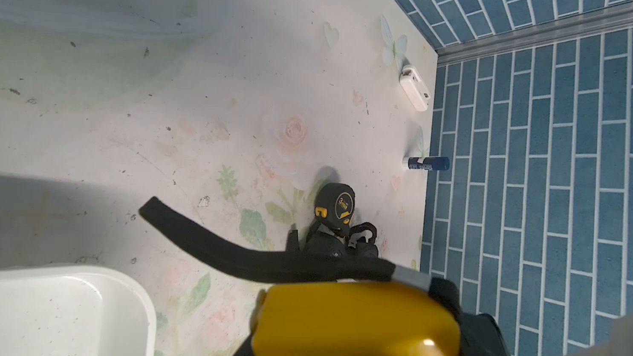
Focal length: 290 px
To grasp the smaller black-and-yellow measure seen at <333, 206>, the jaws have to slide left.
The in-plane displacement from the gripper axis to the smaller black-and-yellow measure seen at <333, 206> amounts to 1.4 inches left and 5.5 inches down.
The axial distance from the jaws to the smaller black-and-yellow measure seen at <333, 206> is 11.0 inches.
